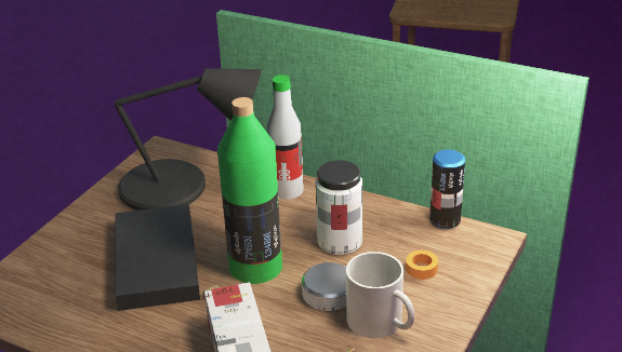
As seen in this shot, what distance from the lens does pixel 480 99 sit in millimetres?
1800

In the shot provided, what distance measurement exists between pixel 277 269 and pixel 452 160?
1.112ft

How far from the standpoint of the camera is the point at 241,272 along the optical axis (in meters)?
1.47

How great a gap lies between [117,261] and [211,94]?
32.4 centimetres

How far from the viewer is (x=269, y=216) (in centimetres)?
141.5

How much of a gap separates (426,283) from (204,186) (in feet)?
1.55

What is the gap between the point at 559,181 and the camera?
71.40 inches

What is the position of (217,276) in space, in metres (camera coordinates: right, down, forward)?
(-0.152, 0.165, 1.492)

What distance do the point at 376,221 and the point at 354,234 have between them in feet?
0.34

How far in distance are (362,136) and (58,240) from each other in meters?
0.71

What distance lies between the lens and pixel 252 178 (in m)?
1.36

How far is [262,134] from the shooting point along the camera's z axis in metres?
1.36

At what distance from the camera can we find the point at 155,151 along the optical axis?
5.966ft

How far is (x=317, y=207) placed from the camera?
4.925 feet

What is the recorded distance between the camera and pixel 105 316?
4.654 ft

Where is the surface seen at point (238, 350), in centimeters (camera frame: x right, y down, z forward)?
(-10.0, 24.0, 125.6)

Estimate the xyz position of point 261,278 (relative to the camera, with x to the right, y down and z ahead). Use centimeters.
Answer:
(-8.0, 16.4, 147.0)
